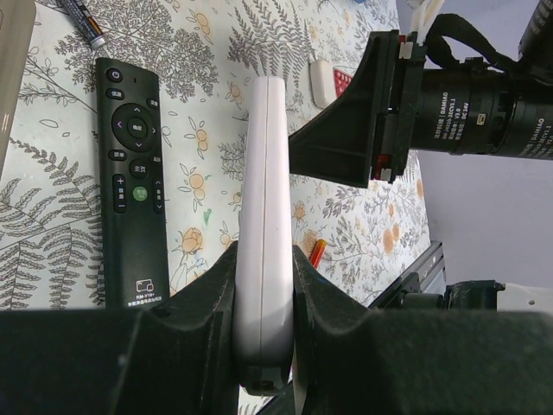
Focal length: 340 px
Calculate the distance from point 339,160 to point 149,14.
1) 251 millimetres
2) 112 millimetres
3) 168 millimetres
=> 3)
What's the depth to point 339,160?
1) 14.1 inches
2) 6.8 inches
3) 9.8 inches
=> 3)
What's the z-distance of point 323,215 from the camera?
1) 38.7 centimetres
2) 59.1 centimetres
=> 1)
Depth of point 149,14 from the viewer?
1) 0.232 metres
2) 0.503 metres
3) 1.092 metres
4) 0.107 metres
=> 1)
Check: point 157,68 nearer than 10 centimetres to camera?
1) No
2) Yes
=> 1)
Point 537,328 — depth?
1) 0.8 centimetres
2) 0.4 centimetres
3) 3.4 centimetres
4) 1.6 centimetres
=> 3)
